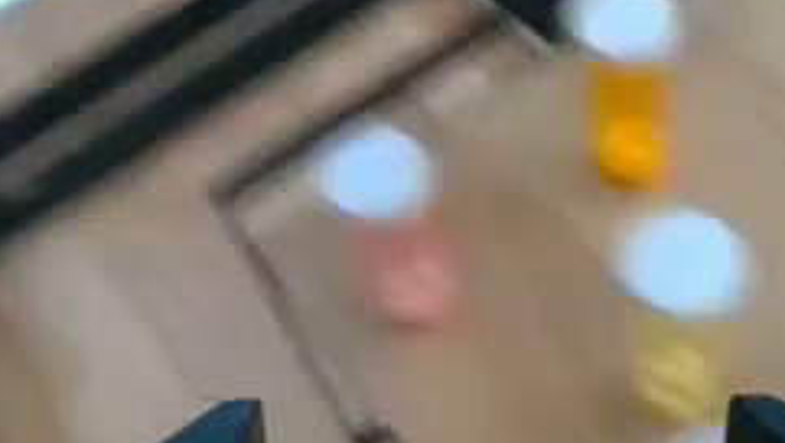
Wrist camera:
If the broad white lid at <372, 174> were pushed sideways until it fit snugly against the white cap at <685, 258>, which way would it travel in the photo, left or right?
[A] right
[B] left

[A] right

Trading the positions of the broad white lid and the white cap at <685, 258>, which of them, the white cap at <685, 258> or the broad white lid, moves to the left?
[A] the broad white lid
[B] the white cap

[B] the white cap

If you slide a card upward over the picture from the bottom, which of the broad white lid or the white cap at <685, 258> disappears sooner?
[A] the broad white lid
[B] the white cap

[B] the white cap

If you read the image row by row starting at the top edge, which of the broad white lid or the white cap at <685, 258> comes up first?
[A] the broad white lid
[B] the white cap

[A] the broad white lid

